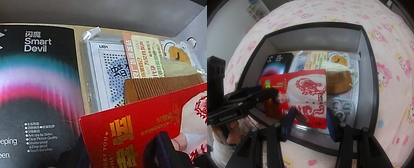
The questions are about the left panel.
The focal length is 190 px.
depth reading for the spot at [162, 12] (millimeters): 243
the red card seen at [139, 133]/the spot at [155, 36] closer to camera: red card seen at [139, 133]
larger camera distance the spot at [67, 117] or the spot at [114, 154]: spot at [67, 117]
